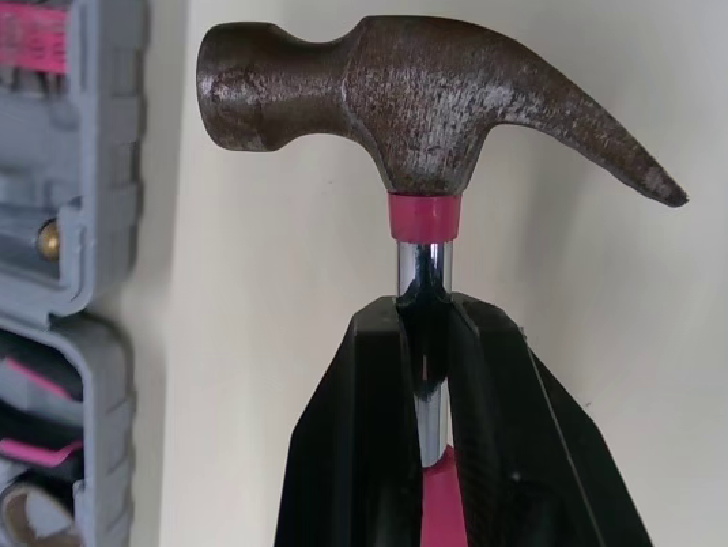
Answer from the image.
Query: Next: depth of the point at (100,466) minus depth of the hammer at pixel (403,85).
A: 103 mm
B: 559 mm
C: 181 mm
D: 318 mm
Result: A
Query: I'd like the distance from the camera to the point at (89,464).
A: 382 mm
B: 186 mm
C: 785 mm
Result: B
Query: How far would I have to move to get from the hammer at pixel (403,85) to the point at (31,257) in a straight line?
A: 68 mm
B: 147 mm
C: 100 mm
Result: B
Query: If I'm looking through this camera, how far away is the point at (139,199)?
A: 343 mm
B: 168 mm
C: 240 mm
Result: B
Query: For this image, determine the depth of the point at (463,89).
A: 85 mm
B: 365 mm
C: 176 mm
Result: A
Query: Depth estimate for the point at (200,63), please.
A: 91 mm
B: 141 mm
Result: A
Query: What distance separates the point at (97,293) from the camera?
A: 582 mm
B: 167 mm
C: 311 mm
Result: B
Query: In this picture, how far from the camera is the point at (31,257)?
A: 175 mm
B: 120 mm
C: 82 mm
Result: A
